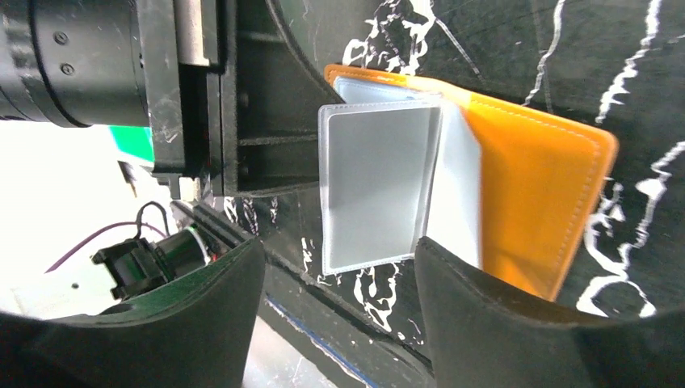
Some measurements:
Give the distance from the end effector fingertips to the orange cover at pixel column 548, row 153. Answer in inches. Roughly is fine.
about 4 in
